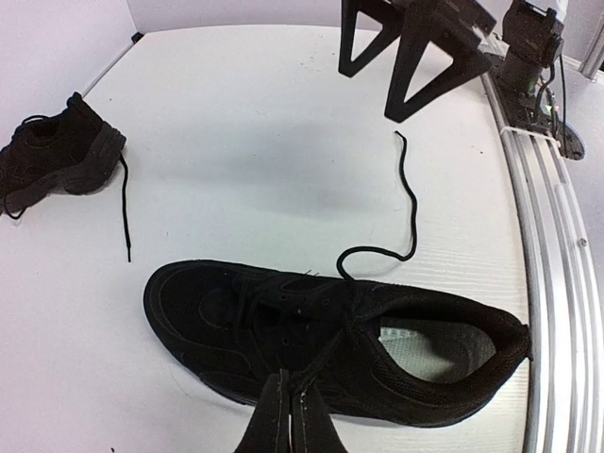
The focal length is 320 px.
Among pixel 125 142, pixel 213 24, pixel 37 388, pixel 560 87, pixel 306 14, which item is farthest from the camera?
pixel 213 24

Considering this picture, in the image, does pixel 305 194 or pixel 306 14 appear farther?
pixel 306 14

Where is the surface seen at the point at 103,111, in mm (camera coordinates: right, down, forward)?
(-322, -184, 456)

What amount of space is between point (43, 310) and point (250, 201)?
0.273 metres

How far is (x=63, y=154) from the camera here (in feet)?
1.015

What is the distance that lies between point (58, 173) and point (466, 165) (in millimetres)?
501

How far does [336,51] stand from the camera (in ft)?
1.587

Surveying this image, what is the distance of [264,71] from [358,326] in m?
0.427

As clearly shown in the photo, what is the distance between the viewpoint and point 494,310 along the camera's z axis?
153mm

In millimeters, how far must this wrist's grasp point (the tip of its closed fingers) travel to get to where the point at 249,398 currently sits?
140

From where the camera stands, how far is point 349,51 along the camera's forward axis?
0.823ft

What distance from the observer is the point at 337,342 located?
0.163m

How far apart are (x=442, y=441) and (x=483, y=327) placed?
0.121 m

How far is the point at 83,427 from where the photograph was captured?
0.213 metres

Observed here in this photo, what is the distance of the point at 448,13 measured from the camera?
13.4 cm

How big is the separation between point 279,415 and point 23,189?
46.2 centimetres

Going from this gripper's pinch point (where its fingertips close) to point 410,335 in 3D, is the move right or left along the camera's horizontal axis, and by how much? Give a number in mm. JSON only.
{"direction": "right", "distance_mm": 80}

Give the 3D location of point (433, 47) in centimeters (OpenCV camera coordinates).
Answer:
(25.2, -31.3, 48.6)

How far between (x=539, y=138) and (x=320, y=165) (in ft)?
1.032

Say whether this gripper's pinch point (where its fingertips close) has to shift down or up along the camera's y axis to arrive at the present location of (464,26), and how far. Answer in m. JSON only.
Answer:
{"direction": "up", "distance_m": 0.160}

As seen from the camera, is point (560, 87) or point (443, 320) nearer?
point (443, 320)

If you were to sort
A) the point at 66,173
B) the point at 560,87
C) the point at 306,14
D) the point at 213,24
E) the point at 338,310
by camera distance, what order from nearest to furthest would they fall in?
the point at 338,310, the point at 66,173, the point at 560,87, the point at 306,14, the point at 213,24

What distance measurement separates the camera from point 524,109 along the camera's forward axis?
1.197 ft

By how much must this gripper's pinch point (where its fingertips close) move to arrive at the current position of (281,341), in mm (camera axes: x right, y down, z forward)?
(-8, 20, 88)

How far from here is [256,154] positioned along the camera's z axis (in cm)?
36.7

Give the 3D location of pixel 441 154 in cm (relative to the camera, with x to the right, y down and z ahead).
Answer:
(17.5, -7.9, 35.0)
